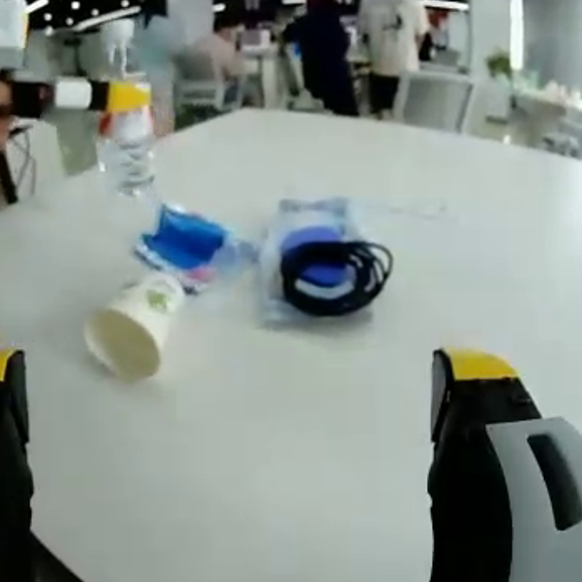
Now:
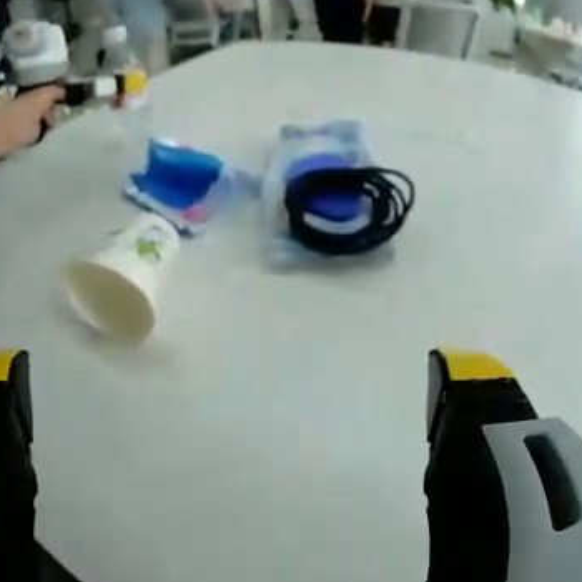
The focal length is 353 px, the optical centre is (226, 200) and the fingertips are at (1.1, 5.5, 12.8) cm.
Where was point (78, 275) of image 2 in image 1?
[93, 318]
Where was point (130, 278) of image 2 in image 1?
[140, 322]
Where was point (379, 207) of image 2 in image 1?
[362, 275]
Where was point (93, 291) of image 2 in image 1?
[106, 333]
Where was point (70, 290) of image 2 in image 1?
[85, 331]
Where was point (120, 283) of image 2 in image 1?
[131, 326]
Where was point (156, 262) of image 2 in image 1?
[164, 312]
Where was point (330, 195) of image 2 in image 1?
[319, 264]
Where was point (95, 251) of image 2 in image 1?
[109, 299]
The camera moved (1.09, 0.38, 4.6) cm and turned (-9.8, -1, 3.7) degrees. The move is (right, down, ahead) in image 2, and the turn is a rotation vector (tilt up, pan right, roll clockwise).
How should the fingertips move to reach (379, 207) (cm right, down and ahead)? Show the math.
Same point in image 1: (362, 275)
Lens distortion: small
Corrected for the turn = (362, 275) rotated by (9.8, 1, -3.7) degrees = (369, 205)
Parallax in x = 369 - 379 = -10 px
Pixels from centre = 369 - 226 = 143 px
Depth = (focal length * move right - pixels from centre * move ahead) / parallax = (353 * 1.09 - 143 * 4.6) / (-10) = (384.77 - 657.8) / (-10) = -273.03 / (-10) = 27.3 cm
Right of the camera: about 12.7 cm
Down from the camera: about 0.5 cm
Offset = (right, down, depth) - fingertips = (12.7, 0.5, 27.3) - (1.1, 5.5, 12.8) = (11.6, -5.0, 14.5) cm
Would closing now pinch that exact spot? no
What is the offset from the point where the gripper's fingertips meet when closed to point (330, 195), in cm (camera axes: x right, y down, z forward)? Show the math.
Same point in image 1: (319, 264)
Lens distortion: small
Corrected for the turn = (319, 264) rotated by (9.8, 1, -3.7) degrees = (326, 197)
Parallax in x = 326 - 330 = -4 px, too small to triangulate
Depth by eye: about 32.0 cm
Right of the camera: about 9.7 cm
Down from the camera: about -0.5 cm
Offset = (right, down, depth) - fingertips = (9.7, -0.5, 32.0) - (1.1, 5.5, 12.8) = (8.6, -6.0, 19.2) cm
Would closing now pinch that exact spot? no
